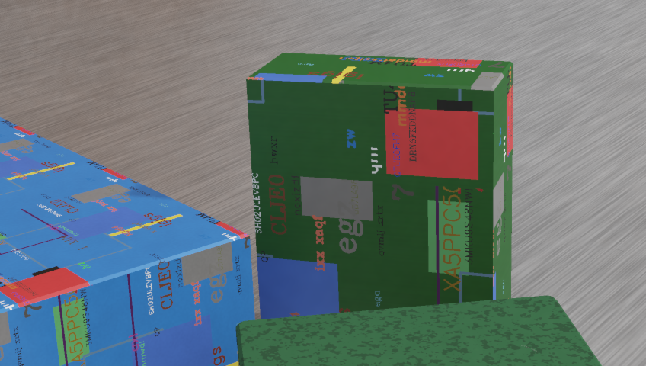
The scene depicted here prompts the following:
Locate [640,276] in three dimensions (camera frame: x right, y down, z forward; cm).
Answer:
(11.3, 3.3, 46.1)

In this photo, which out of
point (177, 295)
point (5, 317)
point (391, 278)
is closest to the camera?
point (5, 317)

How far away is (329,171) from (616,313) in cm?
11.7

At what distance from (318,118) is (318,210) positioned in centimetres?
2.9

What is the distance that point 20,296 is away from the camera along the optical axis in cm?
33.5

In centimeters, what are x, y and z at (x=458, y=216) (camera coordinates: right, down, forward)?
(3.9, 1.0, 37.7)

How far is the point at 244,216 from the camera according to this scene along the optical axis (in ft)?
1.749

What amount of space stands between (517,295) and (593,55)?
13.71 inches

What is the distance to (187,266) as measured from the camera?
0.360 metres

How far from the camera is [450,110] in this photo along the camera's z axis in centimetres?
36.7

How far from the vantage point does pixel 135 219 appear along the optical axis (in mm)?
385

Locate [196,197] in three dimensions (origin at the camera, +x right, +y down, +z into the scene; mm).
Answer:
(-54, 6, 557)

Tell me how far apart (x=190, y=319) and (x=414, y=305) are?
0.070m

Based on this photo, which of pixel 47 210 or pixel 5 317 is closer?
pixel 5 317

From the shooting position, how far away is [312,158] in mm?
385

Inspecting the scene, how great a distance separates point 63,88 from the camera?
742mm

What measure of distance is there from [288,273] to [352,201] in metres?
0.033

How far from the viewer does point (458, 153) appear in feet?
1.215

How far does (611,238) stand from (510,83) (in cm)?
13.3

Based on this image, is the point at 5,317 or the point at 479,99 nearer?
the point at 5,317

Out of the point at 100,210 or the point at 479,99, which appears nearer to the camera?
the point at 479,99

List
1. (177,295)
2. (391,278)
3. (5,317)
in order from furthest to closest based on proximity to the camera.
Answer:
1. (391,278)
2. (177,295)
3. (5,317)

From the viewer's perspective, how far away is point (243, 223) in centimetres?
52.6
